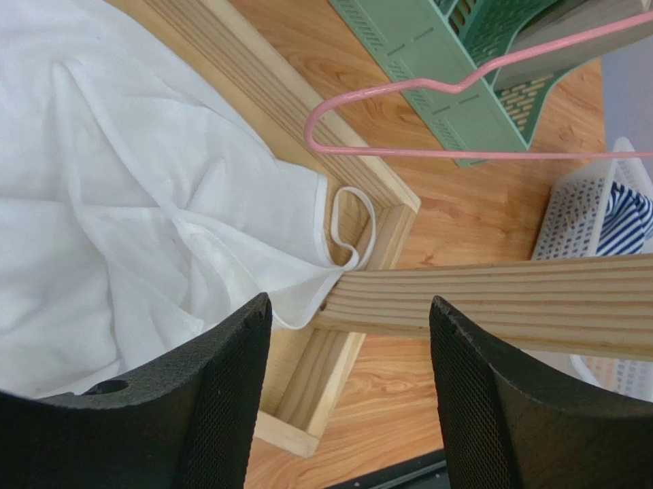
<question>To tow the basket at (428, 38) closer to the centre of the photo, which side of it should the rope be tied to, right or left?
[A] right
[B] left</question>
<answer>[B] left</answer>
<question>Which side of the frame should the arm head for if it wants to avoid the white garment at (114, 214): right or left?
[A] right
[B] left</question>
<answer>[A] right</answer>
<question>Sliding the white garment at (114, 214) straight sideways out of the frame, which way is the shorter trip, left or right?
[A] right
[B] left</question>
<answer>[B] left</answer>
